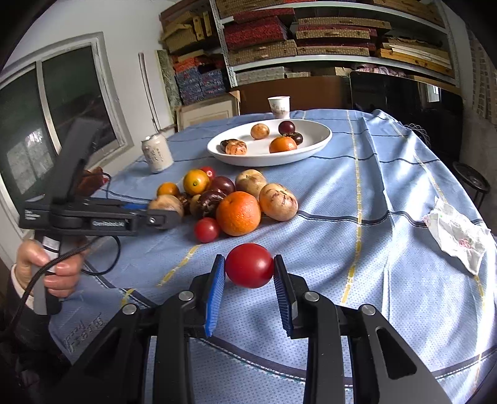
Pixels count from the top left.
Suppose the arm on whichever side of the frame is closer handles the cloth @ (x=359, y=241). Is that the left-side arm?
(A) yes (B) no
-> (B) no
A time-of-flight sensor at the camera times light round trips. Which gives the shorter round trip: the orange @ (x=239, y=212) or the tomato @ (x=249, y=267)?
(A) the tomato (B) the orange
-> (A) the tomato
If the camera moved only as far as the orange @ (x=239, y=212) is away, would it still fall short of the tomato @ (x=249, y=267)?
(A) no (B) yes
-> (A) no
